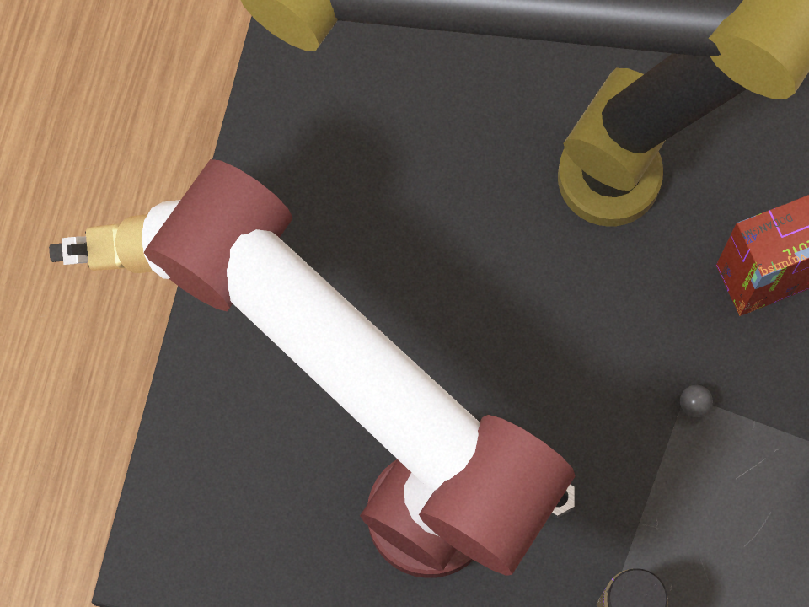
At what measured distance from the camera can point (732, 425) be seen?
2.388 metres

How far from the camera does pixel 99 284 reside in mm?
3232

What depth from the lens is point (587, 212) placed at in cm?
242.8

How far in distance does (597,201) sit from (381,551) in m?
0.482

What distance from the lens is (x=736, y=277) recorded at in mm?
2374

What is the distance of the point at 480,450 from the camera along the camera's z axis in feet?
6.558

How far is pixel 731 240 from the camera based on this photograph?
233.7 centimetres

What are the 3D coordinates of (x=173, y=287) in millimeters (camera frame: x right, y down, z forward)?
(-360, -24, 3231)

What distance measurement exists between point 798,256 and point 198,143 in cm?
128.7

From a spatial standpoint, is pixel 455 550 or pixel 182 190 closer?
pixel 455 550

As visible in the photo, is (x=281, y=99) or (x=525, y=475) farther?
(x=281, y=99)

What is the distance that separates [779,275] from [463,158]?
1.357 ft

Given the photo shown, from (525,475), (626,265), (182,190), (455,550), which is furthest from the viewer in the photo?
(182,190)

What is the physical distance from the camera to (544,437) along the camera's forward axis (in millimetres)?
2384

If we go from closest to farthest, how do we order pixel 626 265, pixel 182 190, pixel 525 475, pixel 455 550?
pixel 525 475
pixel 455 550
pixel 626 265
pixel 182 190

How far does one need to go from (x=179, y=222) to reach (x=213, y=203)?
3.9 cm

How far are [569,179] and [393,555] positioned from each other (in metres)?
0.490

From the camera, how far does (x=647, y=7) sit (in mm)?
1885

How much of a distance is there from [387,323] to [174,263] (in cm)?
39.2

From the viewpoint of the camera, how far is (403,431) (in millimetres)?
2024

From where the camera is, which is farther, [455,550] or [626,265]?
[626,265]

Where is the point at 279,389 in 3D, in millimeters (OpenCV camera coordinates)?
(-145, 100, 2399)

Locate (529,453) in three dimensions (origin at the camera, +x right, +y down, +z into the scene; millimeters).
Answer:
(120, 144, 1987)
